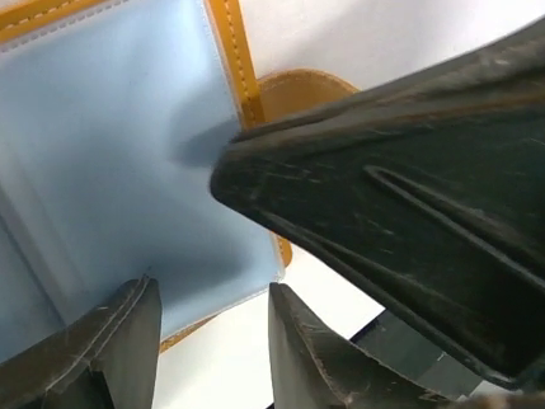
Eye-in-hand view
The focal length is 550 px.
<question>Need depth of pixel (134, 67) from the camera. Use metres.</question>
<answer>I'd say 0.132 metres.</answer>
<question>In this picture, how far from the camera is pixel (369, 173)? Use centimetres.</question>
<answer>About 11.5 centimetres from the camera.</answer>
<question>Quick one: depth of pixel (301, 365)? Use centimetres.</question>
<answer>Somewhere near 8.8 centimetres.</answer>
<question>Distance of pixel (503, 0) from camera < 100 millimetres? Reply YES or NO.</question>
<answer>NO</answer>
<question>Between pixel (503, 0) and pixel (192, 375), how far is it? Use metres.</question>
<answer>It's about 0.194 metres.</answer>
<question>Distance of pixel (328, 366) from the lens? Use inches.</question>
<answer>Roughly 3.4 inches.</answer>
